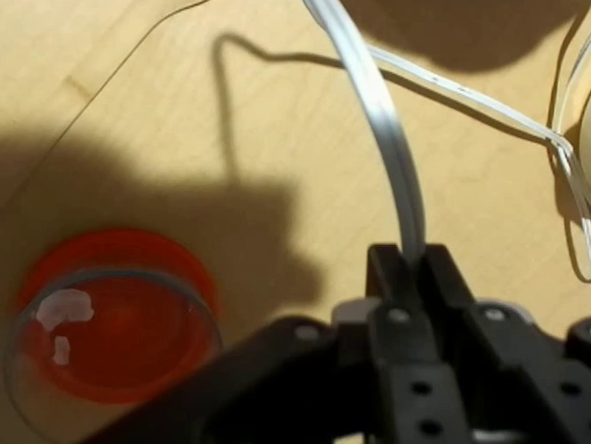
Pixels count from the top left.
Query: Tell me how much more distant the spot at <263, 295> is than the spot at <237, 73>. Give it in cm.
Result: 7.5
Query: Is the spot at <554, 358> nearer to the camera than the spot at <12, 147>, or the other way round?
Result: spot at <554, 358>
Query: how far apart the spot at <237, 73> and the spot at <554, 358>
Give it in cm.
Result: 41.8
Query: Need to know if the spot at <119, 56> is further from the camera than the spot at <430, 349>.
Result: yes
Query: I want to know how far the spot at <430, 349> is from the spot at <263, 295>. Give it in cm.
Result: 45.8
Query: How far is the spot at <95, 24> away from the spot at <119, 56> (cm)?
Result: 2.7
